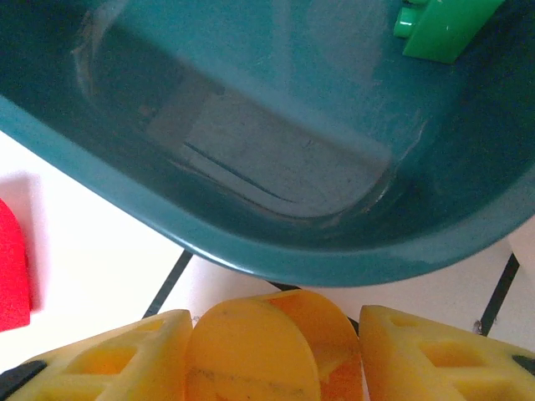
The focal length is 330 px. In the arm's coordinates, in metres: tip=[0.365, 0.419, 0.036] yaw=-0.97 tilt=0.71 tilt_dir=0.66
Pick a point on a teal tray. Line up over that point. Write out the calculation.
Teal tray: pixel (276, 259)
Where the gripper would land: (274, 325)
Error right in the picture ≈ 0.003 m
Error up in the picture ≈ 0.015 m
Picture right, in the arm's axes = (cos(yaw), sin(yaw)) = (cos(-0.97), sin(-0.97)) = (0.565, -0.825)
Picture up, in the arm's axes = (-sin(yaw), cos(yaw)) = (0.825, 0.565)
Move = error right · picture right + error up · picture up = 0.003 · (0.565, -0.825) + 0.015 · (0.825, 0.565) = (0.014, 0.006) m
Target = tip + move = (0.365, 0.419) + (0.014, 0.006) = (0.379, 0.425) m
Distance to move = √(0.014² + 0.006²) = 0.015 m
Lined up to begin with (within 0.02 m)? 0.015 < 0.02, so yes
